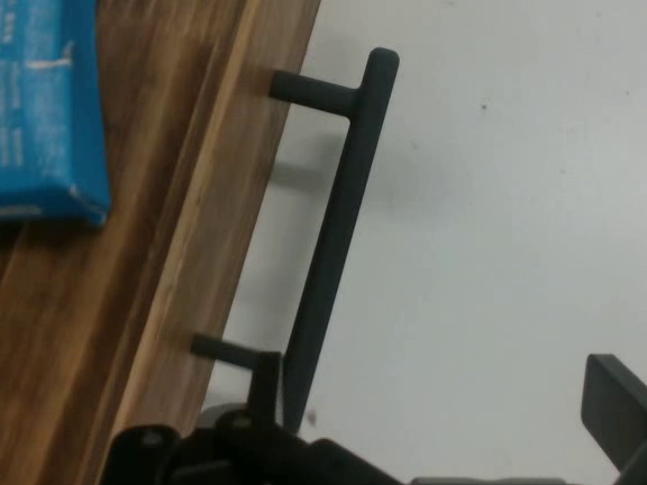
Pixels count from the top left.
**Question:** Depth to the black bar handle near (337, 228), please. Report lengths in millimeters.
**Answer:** 292

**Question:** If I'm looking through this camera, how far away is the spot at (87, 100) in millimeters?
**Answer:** 228

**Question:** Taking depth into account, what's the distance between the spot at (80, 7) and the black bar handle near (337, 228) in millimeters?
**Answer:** 130

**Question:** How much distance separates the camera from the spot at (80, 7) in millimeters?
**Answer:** 235

